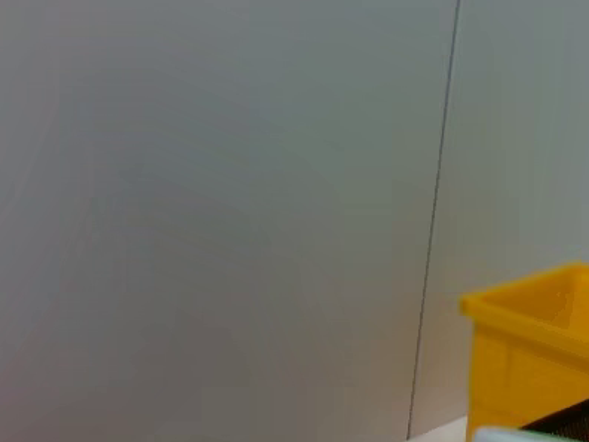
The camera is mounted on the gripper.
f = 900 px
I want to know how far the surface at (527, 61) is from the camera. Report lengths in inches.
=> 23.7 inches
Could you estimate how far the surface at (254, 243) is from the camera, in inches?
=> 18.4 inches
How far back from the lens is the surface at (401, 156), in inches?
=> 21.0 inches
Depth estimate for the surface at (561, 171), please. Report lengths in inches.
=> 26.2 inches
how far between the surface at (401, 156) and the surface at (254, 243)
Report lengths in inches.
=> 4.7 inches
